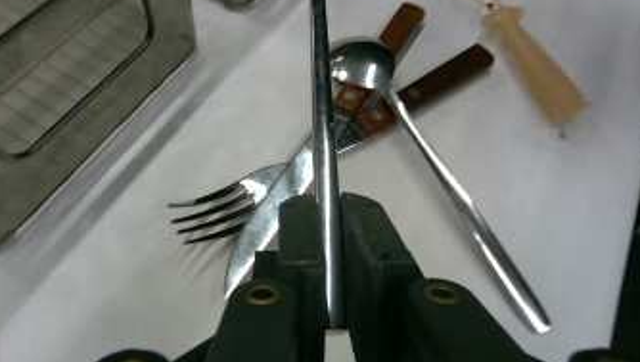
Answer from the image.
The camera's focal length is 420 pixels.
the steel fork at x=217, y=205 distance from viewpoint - 7.4 in.
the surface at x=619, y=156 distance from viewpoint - 9.4 in.
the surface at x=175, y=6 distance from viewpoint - 7.6 in.
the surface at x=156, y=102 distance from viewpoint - 8.3 in.
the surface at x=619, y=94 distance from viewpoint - 10.3 in.
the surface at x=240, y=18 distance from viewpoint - 9.8 in.
